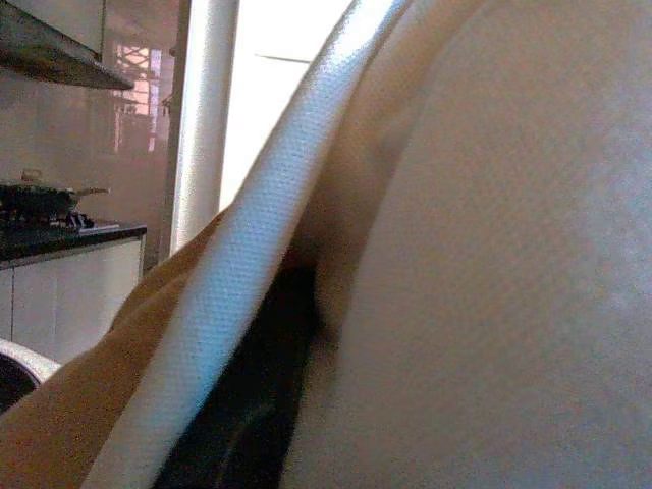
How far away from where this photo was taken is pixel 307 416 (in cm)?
6.3

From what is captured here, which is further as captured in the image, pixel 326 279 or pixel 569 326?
pixel 326 279

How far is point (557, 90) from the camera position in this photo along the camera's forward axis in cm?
5.5

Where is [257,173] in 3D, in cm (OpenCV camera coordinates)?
(-1.1, -1.1, 6.0)

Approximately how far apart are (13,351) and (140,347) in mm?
289

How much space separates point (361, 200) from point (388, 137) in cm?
1.0

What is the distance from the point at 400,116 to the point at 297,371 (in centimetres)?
4.2

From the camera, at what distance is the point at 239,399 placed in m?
0.060

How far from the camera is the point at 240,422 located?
0.058 m

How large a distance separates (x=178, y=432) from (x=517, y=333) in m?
0.046

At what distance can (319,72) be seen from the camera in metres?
0.064

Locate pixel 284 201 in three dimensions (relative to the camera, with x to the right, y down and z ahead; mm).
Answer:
(-7, -7, 61)

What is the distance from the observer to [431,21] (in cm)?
6.2

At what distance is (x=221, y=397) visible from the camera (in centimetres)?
6.0

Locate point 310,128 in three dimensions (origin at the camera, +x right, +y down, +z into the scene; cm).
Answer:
(-0.3, -1.8, 6.2)

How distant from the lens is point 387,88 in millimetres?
63

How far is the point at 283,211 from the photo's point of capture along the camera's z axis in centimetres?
6.1
